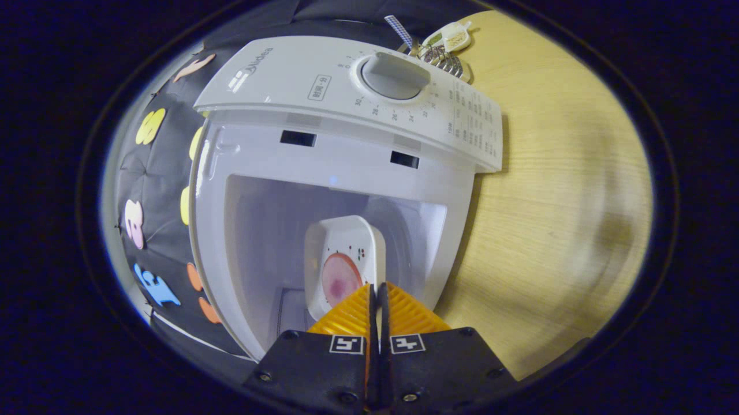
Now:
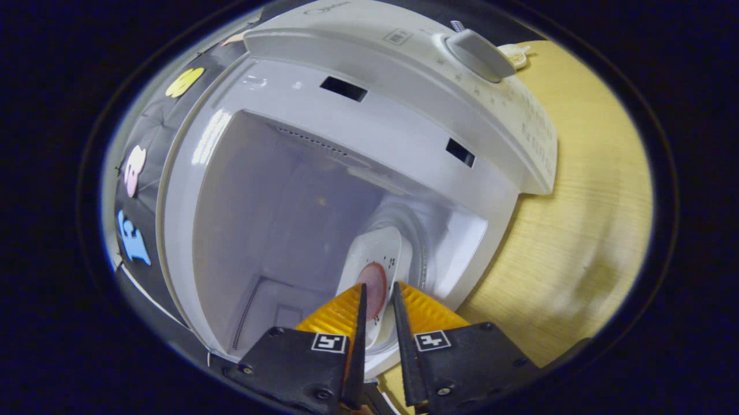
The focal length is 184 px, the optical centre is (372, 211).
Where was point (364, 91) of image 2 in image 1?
[313, 135]
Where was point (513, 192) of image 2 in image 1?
[467, 175]
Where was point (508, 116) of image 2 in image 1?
[434, 121]
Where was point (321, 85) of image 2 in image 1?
[280, 140]
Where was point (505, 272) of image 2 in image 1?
[479, 244]
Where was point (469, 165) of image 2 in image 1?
[415, 167]
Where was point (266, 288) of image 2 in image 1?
[290, 297]
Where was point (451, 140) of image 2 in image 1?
[394, 152]
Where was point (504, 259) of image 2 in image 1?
[476, 232]
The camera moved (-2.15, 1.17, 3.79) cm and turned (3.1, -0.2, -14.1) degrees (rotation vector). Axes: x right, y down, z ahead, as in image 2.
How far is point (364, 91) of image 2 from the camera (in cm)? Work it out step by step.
In image 1: (313, 135)
Lens distortion: too large to triangulate
Depth by eye ≈ 7.3 cm
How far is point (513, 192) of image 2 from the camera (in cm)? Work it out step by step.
In image 1: (467, 175)
Lens distortion: too large to triangulate
Depth by eye ≈ 11.5 cm
